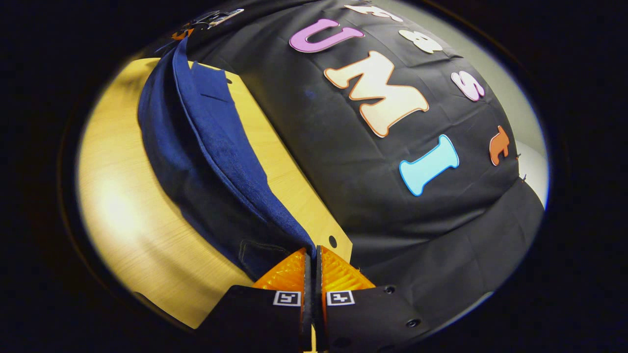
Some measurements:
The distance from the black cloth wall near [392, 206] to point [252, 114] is 70.4 centimeters.
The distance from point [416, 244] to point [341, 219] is 46.7 centimeters.
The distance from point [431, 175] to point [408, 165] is 12.0 centimeters.
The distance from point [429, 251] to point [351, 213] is 54.5 centimeters.
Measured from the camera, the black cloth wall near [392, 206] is 58.3 centimeters away.
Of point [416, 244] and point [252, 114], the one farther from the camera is point [416, 244].
